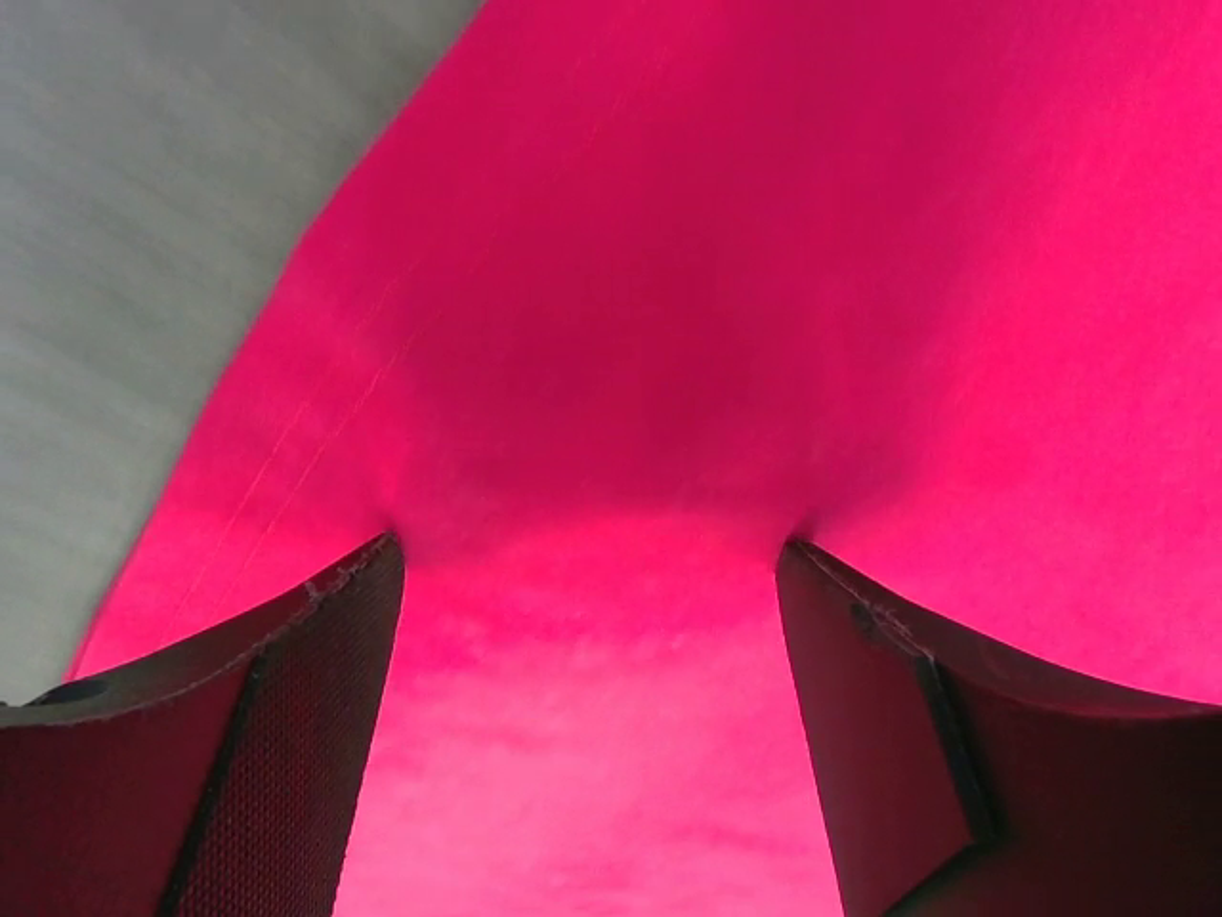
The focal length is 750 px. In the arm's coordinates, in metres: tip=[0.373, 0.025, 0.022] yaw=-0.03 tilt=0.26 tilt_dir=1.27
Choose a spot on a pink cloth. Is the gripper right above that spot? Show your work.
Pink cloth: at (690, 281)
Where the gripper would land: (593, 528)
Gap right in the picture ≈ 0.016 m
Gap up in the picture ≈ 0.055 m
Picture right, in the arm's axes = (cos(yaw), sin(yaw)) = (cos(-0.03), sin(-0.03)) = (1.000, -0.030)
Picture up, in the arm's axes = (-sin(yaw), cos(yaw)) = (0.030, 1.000)
Move = gap right · picture right + gap up · picture up = 0.016 · (1.000, -0.030) + 0.055 · (0.030, 1.000) = (0.018, 0.055) m
Goal = tip + move = (0.373, 0.025) + (0.018, 0.055) = (0.391, 0.080) m
Length of the move = √(0.018² + 0.055²) = 0.058 m
Lined up (within 0.02 m)? 0.058 ≥ 0.02, so no
